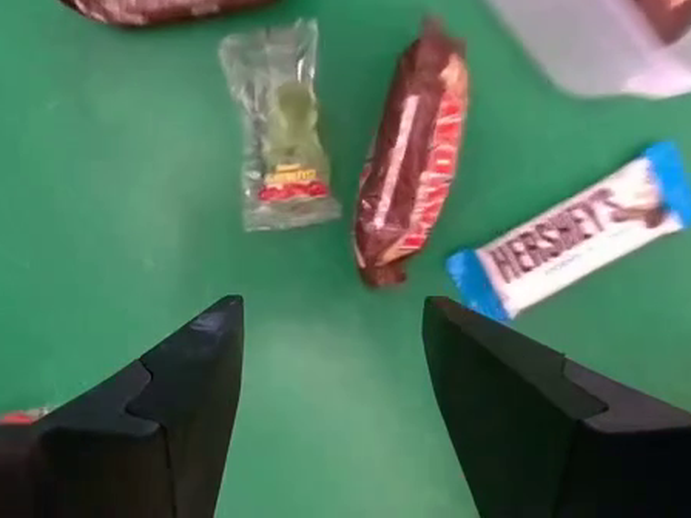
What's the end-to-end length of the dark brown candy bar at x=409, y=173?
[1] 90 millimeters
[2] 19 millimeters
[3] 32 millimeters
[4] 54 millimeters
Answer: 1
